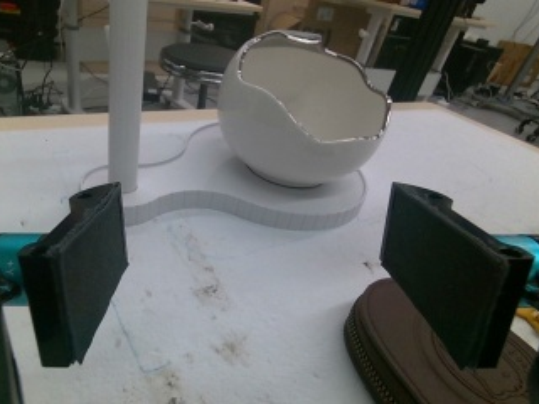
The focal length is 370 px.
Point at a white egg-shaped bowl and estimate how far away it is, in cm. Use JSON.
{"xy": [305, 111], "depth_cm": 35.6}
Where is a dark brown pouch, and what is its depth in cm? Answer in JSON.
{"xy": [410, 372], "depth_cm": 16.0}
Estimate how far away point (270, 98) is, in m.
0.24
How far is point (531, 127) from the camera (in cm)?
312.0
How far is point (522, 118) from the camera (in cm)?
320.9
